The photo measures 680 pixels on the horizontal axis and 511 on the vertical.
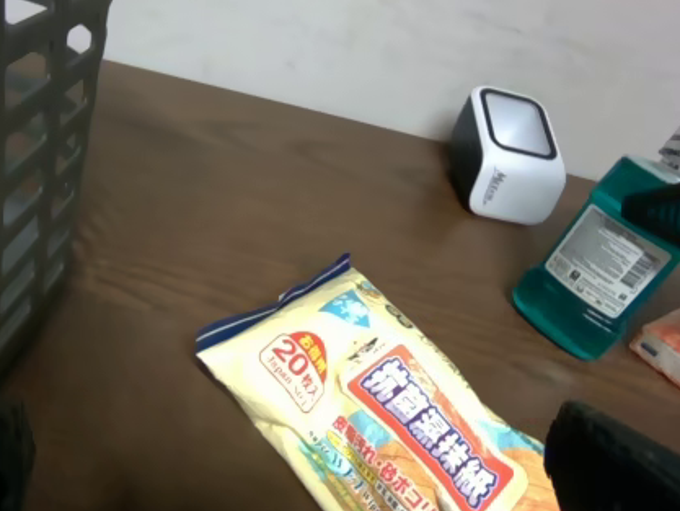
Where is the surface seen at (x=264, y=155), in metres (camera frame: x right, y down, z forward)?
(-0.071, -0.093, 0.490)

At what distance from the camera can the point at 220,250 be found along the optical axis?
1.216 ft

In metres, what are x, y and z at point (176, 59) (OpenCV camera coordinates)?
(-0.177, -0.212, 0.552)

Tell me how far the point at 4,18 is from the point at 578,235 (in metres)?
0.354

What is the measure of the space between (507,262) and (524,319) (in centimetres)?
7.1

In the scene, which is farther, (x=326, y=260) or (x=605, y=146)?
(x=605, y=146)

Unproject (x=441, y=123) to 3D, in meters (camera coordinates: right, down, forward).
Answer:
(0.114, -0.152, 0.621)

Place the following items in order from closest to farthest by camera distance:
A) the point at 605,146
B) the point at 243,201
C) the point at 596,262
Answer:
the point at 596,262 → the point at 243,201 → the point at 605,146

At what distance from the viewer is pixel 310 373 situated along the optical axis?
10.79 inches

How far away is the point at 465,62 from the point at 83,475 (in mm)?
528

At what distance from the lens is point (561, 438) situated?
9.7cm

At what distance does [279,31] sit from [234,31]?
1.88 inches

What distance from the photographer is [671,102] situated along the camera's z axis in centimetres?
62.5

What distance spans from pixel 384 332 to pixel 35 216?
0.616ft

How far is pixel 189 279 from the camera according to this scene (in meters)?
0.340

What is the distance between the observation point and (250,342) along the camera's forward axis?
0.895 feet

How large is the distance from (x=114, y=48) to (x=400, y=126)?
328 millimetres

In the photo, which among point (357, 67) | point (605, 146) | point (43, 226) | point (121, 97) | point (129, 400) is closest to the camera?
point (43, 226)

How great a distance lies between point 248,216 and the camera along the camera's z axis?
41.1 cm

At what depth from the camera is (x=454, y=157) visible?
0.576 meters

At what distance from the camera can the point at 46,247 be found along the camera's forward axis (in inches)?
9.42

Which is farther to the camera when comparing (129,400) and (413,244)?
(413,244)

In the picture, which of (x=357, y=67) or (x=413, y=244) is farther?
(x=357, y=67)
